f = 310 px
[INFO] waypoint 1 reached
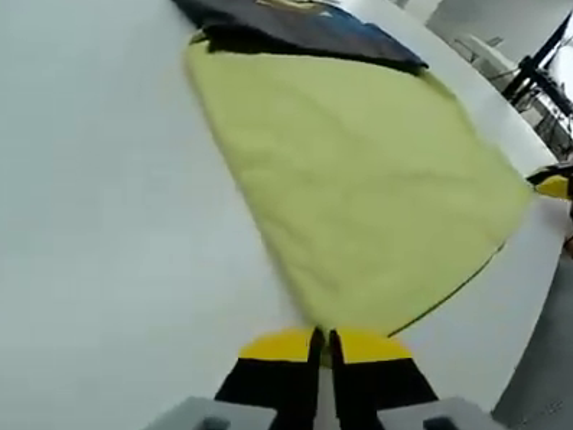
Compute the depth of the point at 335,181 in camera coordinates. about 0.182 m
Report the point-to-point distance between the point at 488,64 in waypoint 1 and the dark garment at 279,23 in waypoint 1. about 2.296 m
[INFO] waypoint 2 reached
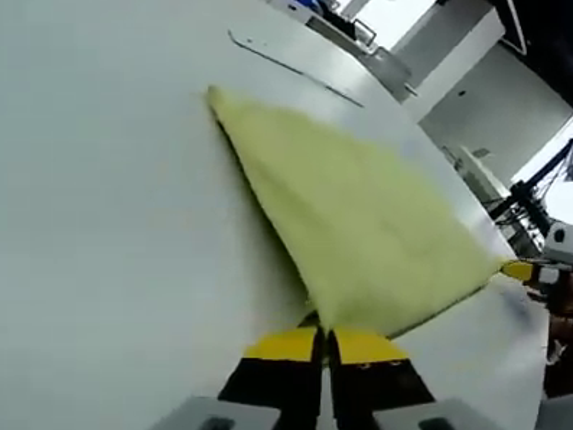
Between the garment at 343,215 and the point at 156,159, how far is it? about 0.129 m
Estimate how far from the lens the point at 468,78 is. about 4.281 m
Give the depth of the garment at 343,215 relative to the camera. about 0.210 m
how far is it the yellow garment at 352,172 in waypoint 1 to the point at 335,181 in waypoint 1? about 0.017 m
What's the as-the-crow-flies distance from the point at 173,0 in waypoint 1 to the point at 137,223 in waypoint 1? about 0.279 m
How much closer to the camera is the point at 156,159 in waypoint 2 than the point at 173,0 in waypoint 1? 0.108 m
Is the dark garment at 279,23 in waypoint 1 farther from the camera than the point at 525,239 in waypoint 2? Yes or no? no
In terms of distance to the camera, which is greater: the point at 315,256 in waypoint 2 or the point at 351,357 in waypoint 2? the point at 315,256 in waypoint 2
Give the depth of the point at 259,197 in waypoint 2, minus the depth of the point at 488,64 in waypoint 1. -1.549 m
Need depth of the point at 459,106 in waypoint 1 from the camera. about 0.348 m
